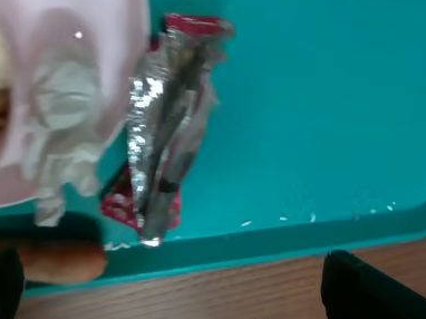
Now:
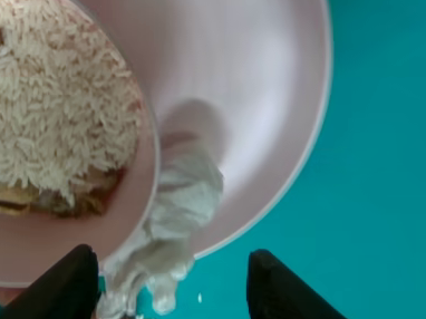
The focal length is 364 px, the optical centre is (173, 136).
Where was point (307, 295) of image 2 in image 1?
on the gripper
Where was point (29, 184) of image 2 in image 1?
out of view
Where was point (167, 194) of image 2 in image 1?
[45, 84]
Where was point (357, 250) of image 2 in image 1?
[255, 98]
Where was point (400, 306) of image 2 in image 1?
[319, 136]
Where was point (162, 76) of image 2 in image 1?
[12, 0]
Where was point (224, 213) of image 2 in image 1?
[114, 96]
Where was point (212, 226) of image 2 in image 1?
[108, 111]
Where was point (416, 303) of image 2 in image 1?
[331, 129]
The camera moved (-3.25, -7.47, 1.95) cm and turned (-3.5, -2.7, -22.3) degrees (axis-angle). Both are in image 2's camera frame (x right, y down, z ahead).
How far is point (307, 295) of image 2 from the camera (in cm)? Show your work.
Match in image 1: it moves with the camera, so can't triangulate
Depth ~ 6.8 cm
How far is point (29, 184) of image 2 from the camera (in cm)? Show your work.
Match in image 1: out of view, so can't triangulate
Depth ~ 14.6 cm
